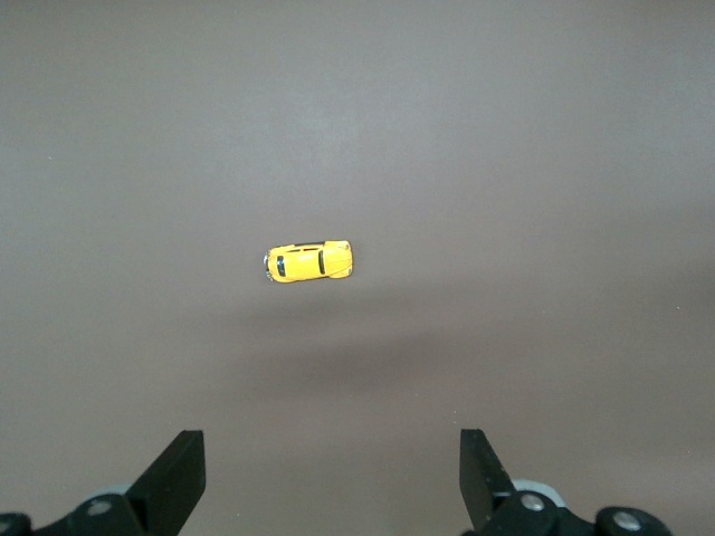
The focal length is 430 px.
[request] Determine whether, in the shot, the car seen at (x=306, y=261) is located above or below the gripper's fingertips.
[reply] Above.
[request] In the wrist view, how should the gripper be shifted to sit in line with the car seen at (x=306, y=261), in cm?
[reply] Left by 5.7 cm, up by 4.3 cm.
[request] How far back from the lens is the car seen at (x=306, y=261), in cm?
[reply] About 53.3 cm.
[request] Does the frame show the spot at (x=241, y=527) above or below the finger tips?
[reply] Below.
